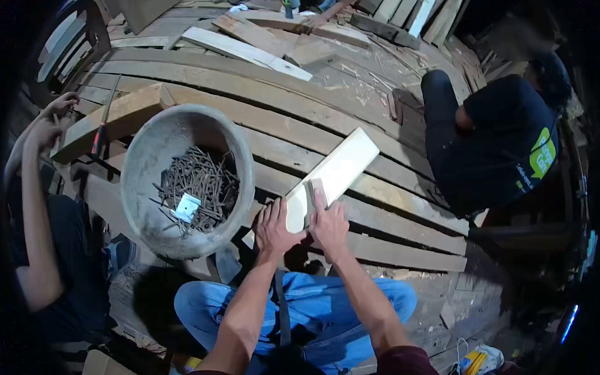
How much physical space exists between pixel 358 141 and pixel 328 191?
19.2 cm

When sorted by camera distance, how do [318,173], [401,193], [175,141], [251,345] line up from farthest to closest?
[401,193]
[318,173]
[175,141]
[251,345]

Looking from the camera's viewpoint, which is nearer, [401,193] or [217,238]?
[217,238]

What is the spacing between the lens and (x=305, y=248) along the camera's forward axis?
2.090ft

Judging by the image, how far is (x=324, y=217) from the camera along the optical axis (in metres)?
0.468

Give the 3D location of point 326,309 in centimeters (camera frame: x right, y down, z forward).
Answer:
(6.3, 29.9, 40.8)

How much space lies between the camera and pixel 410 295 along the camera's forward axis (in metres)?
0.362

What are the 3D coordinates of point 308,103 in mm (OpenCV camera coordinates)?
(27, -270, 586)

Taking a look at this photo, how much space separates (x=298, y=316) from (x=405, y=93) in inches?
42.25

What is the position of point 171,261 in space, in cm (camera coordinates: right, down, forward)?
(-44.1, 25.4, 52.9)

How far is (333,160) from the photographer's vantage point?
549 mm

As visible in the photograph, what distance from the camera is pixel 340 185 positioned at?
0.541m

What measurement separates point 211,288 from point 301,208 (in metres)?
0.302

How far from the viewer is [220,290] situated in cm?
33.5

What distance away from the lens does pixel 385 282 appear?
0.414m

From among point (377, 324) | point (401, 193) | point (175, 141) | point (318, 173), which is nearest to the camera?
point (377, 324)

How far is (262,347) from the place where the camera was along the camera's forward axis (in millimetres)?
313

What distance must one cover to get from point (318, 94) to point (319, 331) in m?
0.784

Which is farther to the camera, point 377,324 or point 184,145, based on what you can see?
point 184,145

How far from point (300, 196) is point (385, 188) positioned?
301 mm

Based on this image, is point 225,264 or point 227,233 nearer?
point 227,233

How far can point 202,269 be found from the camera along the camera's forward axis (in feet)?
1.581

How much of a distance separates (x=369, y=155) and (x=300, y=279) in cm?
41.6
